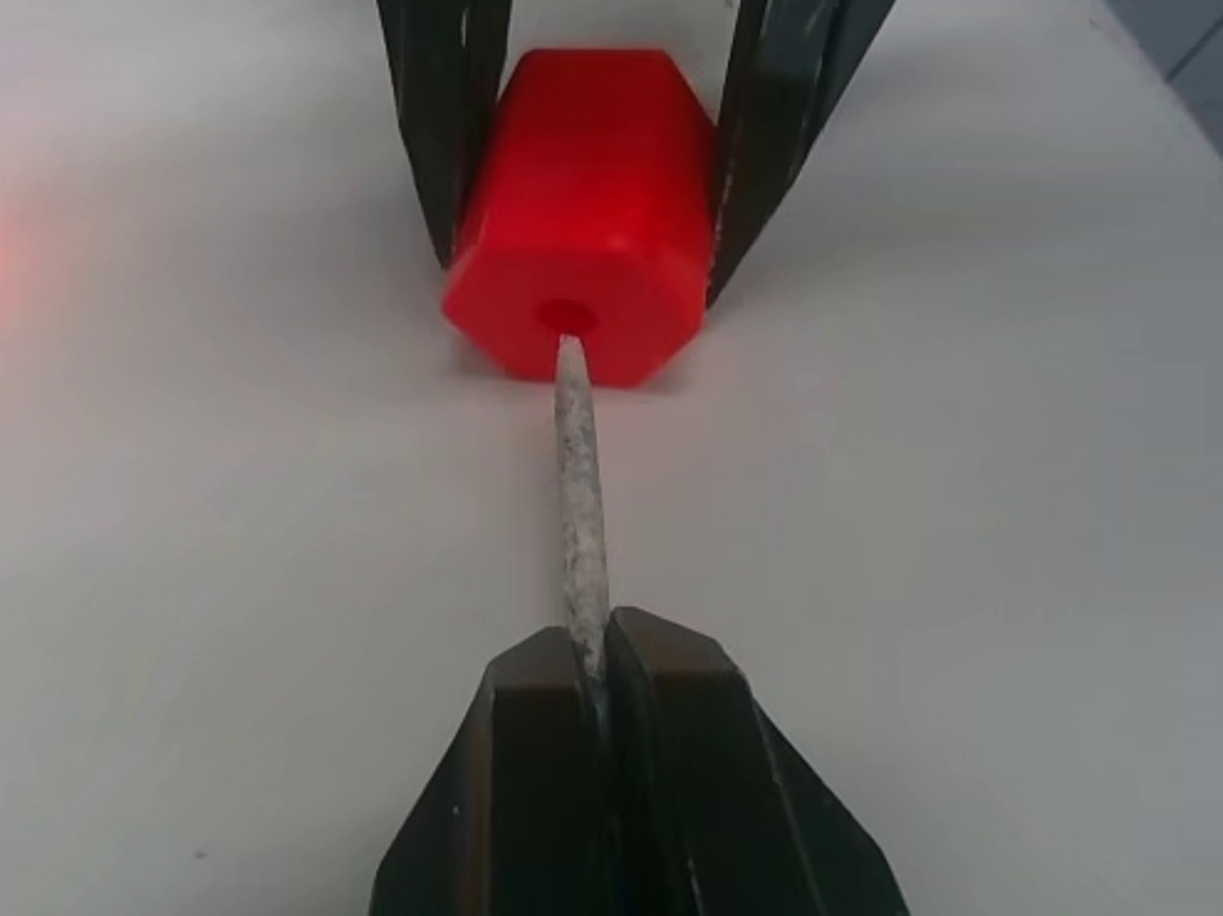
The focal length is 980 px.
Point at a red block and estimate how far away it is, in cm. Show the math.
Pixel: (585, 241)
Opposite edges: (570, 332), (607, 49)
Size in the image = sqrt((607 - 570)**2 + (332 - 49)**2) = 285 px
True size ~ 3.2 cm
Depth = focal length * true size / size in the image = 980 * 3.2 / 285 = 11.0 cm
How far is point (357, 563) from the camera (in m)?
0.120
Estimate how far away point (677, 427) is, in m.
0.123
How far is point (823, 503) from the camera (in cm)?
11.6
